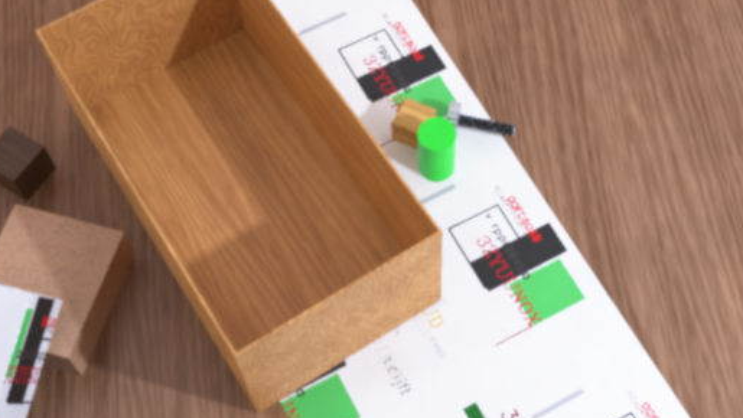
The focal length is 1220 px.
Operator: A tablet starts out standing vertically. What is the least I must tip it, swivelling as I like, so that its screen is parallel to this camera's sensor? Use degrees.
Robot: 64°
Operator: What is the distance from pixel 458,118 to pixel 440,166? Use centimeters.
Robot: 4 cm
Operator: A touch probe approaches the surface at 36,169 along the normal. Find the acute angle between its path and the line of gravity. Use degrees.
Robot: 89°
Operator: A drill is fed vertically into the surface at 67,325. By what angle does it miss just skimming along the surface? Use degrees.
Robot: 90°
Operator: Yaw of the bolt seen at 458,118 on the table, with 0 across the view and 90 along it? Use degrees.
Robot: 15°
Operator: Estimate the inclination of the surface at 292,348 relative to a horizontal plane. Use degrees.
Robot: 90°
